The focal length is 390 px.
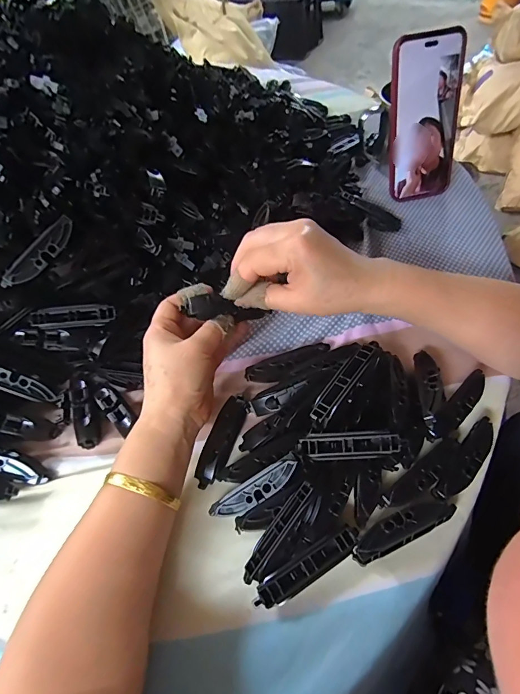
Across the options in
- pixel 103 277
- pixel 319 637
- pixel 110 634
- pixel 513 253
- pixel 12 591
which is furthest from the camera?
pixel 513 253

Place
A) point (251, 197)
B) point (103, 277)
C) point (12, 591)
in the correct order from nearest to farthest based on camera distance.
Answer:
point (12, 591), point (103, 277), point (251, 197)

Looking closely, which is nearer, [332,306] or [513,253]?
[332,306]

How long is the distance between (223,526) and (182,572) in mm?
41

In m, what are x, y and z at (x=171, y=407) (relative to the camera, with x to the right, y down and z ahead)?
(-0.061, 0.044, 0.281)

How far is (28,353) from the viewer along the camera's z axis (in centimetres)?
38.2

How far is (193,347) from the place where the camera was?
11.78 inches

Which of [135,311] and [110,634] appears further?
[135,311]

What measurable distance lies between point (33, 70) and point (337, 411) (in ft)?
1.278

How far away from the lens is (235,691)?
0.765 feet

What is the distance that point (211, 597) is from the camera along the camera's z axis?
0.264 m

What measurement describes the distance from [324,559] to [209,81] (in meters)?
0.501

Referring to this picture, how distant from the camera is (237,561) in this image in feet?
0.910

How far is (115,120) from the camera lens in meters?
0.369

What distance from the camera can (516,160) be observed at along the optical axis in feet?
5.108

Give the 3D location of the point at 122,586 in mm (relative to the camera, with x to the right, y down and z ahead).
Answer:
(-79, 140, 226)

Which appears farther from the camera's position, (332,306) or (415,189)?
(415,189)

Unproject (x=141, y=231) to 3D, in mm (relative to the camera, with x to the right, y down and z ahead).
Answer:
(-109, -107, 390)

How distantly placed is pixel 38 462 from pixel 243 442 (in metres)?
0.175

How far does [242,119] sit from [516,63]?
1816mm

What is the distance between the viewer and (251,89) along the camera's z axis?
497 mm

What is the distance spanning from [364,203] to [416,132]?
0.322 ft

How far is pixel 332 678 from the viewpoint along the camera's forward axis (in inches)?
8.85
